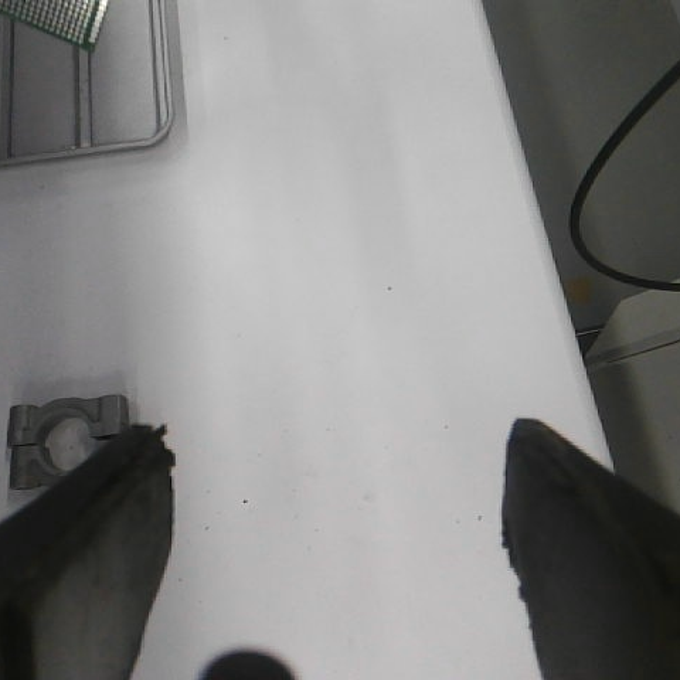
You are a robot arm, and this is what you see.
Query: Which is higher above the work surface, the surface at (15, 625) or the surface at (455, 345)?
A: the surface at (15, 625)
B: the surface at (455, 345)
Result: A
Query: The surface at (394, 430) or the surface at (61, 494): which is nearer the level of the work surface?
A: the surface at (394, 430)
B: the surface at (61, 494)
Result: A
